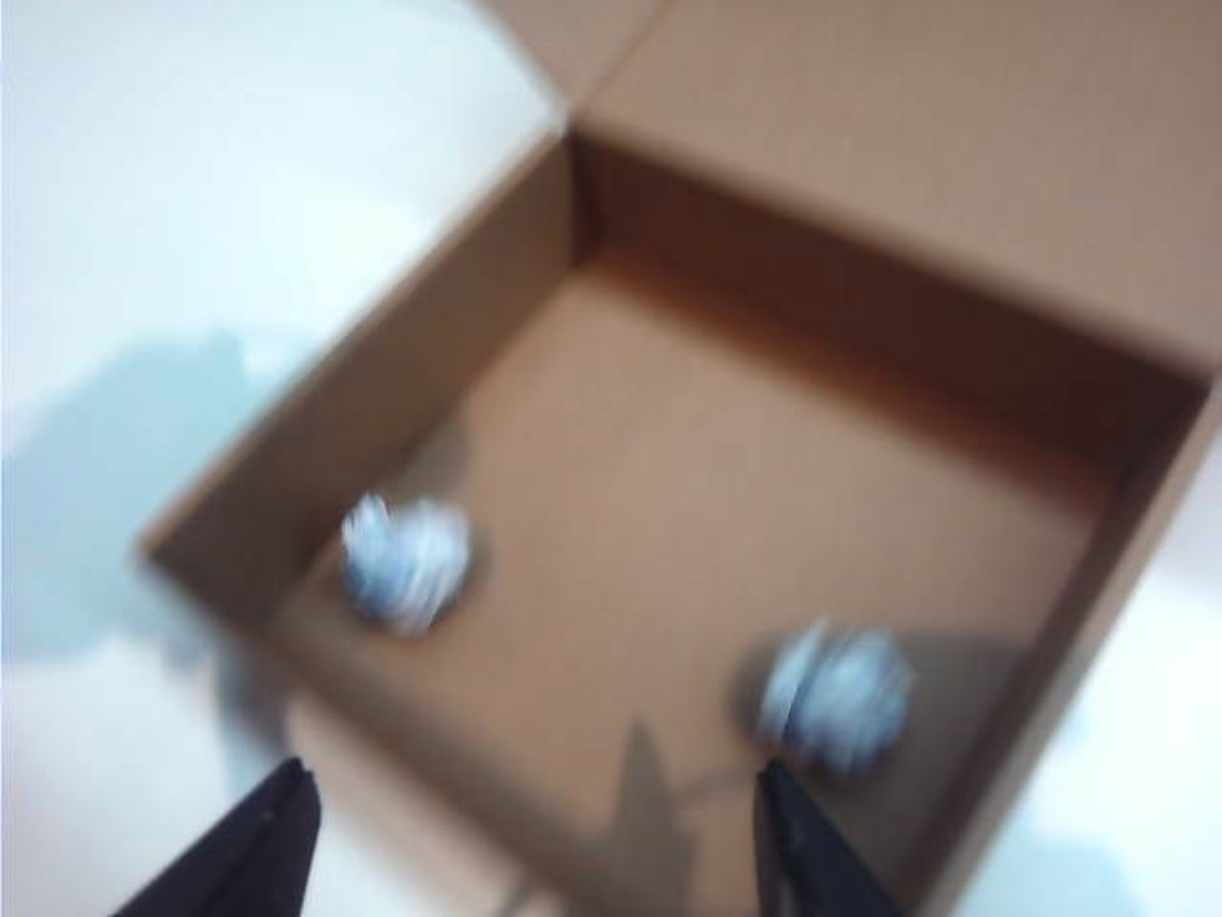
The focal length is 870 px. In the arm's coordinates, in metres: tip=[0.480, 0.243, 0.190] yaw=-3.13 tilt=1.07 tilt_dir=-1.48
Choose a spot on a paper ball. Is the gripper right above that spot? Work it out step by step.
Paper ball: at (405, 554)
Going straight down, the gripper lands at: (667, 883)
Error right in the picture ~ -0.074 m
Error up in the picture ~ 0.084 m
Picture right, in the arm's axes = (cos(yaw), sin(yaw)) = (cos(-3.13), sin(-3.13)) = (-1.000, -0.012)
Picture up, in the arm's axes = (-sin(yaw), cos(yaw)) = (0.012, -1.000)
Move = error right * picture right + error up * picture up = -0.074 * (-1.000, -0.012) + 0.084 * (0.012, -1.000) = (0.075, -0.083) m
Goal = tip + move = (0.480, 0.243) + (0.075, -0.083) = (0.555, 0.160) m
Length of the move = sqrt(0.075**2 + (-0.083)**2) = 0.112 m
Lined up (within 0.02 m)? 0.112 >= 0.02, so no
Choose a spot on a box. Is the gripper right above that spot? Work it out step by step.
Box: at (837, 325)
Going straight down, the gripper lands at: (667, 883)
Error right in the picture ~ 0.057 m
Error up in the picture ~ 0.159 m
Picture right, in the arm's axes = (cos(yaw), sin(yaw)) = (cos(-3.13), sin(-3.13)) = (-1.000, -0.012)
Picture up, in the arm's axes = (-sin(yaw), cos(yaw)) = (0.012, -1.000)
Move = error right * picture right + error up * picture up = 0.057 * (-1.000, -0.012) + 0.159 * (0.012, -1.000) = (-0.055, -0.160) m
Goal = tip + move = (0.480, 0.243) + (-0.055, -0.160) = (0.425, 0.083) m
Length of the move = sqrt((-0.055)**2 + (-0.160)**2) = 0.169 m
Lined up (within 0.02 m)? 0.169 >= 0.02, so no
